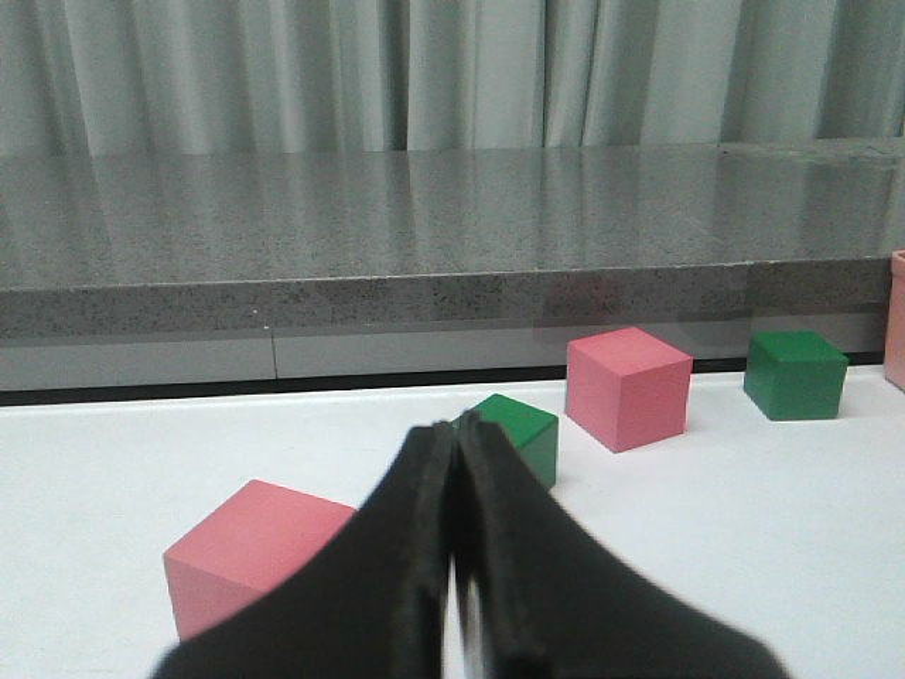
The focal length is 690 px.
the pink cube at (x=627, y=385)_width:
8.1 cm
